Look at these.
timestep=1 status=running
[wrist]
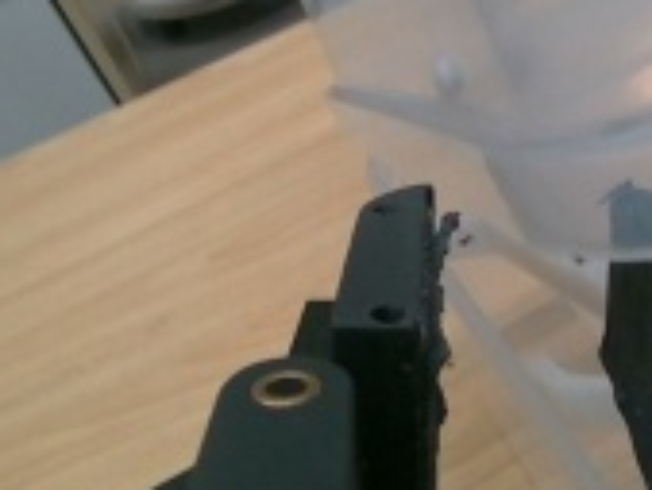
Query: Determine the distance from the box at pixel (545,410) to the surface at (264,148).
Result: approximately 9.1 in
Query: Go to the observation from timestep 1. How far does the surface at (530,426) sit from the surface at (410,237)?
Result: approximately 7.4 in
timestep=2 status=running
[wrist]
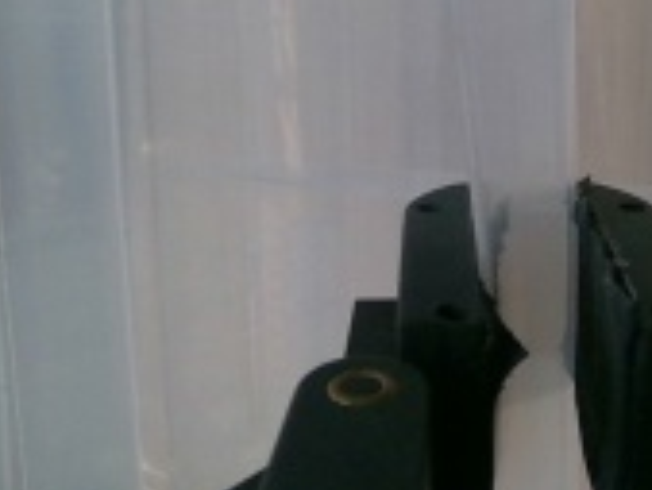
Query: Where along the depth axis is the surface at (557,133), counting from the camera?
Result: approximately 3.8 in
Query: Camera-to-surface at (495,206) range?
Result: approximately 3.9 in
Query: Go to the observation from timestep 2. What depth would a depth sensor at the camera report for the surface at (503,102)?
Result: approximately 3.8 in
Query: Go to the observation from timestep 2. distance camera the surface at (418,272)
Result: approximately 3.5 in
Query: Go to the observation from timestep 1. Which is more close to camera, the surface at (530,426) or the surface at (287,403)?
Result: the surface at (287,403)
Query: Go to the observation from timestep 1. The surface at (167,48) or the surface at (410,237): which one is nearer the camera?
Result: the surface at (410,237)
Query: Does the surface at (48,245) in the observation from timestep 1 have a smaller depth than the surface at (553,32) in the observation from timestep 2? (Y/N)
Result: N
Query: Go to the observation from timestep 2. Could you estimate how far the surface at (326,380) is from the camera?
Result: approximately 3.0 in
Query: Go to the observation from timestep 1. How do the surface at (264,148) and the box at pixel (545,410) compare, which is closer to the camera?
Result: the box at pixel (545,410)
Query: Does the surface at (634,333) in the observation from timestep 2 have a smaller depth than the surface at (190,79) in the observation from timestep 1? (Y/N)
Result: Y
